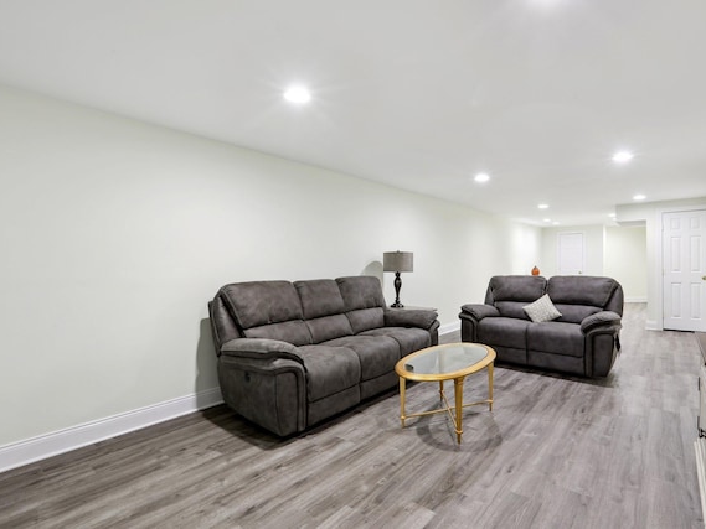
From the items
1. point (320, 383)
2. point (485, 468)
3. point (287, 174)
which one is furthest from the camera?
point (287, 174)

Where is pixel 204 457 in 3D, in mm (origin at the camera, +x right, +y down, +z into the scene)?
(-962, 1258, 2350)

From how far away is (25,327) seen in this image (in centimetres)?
233

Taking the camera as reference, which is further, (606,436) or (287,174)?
(287,174)

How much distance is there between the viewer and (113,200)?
268 centimetres

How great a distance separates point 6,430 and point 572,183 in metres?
6.22

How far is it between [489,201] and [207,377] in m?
5.29

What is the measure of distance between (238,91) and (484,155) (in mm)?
2484

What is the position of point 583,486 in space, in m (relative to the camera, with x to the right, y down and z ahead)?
(1.27, 1.22, 1.92)

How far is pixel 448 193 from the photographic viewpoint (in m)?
5.68

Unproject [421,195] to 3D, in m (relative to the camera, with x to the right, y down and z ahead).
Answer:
(1.11, -1.12, 5.70)

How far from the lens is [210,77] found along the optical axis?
2.17 metres

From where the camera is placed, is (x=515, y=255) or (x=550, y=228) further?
(x=550, y=228)

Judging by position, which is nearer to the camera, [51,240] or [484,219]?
[51,240]

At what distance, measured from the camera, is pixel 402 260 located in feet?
14.8

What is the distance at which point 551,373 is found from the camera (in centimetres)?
385

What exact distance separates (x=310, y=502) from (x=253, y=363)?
1.02 m

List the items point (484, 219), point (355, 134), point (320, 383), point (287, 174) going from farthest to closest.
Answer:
point (484, 219) > point (287, 174) > point (355, 134) > point (320, 383)

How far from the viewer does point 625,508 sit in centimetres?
174

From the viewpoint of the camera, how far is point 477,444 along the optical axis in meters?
2.40

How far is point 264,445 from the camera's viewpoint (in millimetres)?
2483

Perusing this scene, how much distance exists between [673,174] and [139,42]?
5574 mm

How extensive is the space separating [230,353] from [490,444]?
1.99 meters
